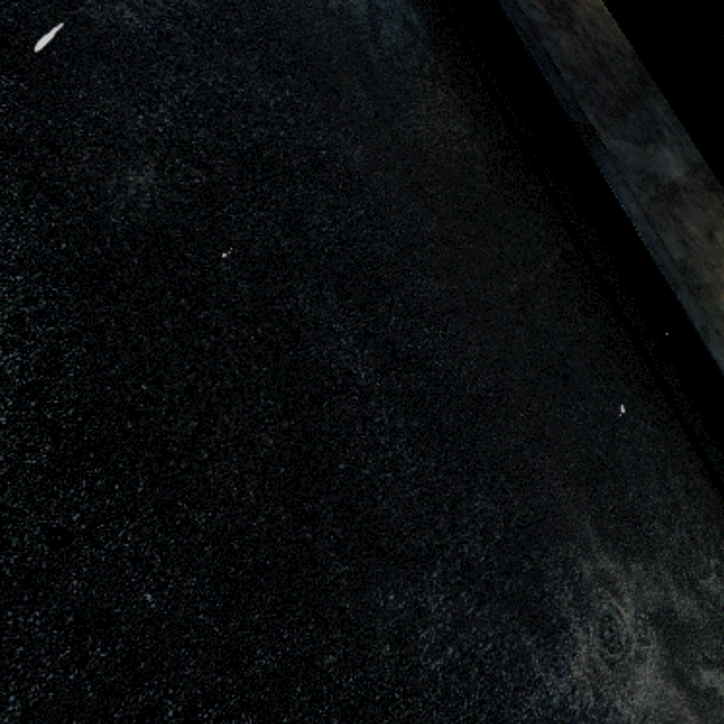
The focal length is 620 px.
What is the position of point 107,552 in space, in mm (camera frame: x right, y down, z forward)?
(-666, 501, 1873)

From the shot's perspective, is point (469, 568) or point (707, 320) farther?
point (707, 320)

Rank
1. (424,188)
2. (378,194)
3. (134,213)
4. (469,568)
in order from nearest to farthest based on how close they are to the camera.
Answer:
(134,213), (469,568), (378,194), (424,188)

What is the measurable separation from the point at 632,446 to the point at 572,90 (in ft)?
9.77

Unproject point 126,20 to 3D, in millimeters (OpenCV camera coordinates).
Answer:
(-987, -1476, 2689)

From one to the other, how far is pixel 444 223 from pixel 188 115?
4.63 feet

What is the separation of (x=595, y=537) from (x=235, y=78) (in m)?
2.80

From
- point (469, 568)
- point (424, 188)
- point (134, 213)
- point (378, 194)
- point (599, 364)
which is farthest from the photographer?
point (599, 364)

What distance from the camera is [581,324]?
376cm

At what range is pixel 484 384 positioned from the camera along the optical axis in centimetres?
301

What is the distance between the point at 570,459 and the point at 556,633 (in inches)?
33.5

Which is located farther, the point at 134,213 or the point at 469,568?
the point at 469,568

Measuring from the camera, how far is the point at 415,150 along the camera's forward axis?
351cm

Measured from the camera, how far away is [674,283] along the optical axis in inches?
164

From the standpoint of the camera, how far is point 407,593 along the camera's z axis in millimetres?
2319

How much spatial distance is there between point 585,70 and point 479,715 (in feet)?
16.5

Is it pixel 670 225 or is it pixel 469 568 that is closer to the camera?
pixel 469 568

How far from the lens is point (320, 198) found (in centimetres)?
290

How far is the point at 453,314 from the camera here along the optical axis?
3.10 m

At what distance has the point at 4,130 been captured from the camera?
219cm

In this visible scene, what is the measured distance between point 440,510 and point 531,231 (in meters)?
2.12

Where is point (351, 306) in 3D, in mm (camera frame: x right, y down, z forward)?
(-27, -253, 2732)

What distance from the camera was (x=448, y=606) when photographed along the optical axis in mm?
2389
